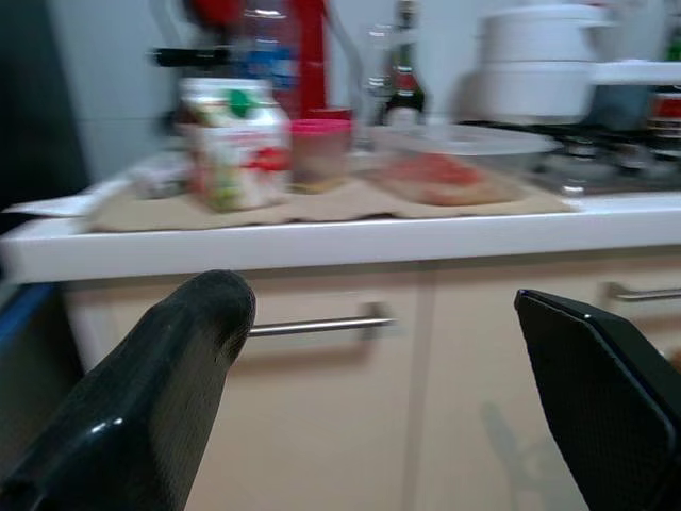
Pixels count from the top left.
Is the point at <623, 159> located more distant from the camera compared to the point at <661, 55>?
Nope
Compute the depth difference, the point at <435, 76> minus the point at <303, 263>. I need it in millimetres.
~492 mm
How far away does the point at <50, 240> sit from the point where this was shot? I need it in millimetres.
~319 mm
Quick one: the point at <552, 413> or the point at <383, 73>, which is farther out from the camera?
The point at <383, 73>
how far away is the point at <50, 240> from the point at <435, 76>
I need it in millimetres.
~744 mm
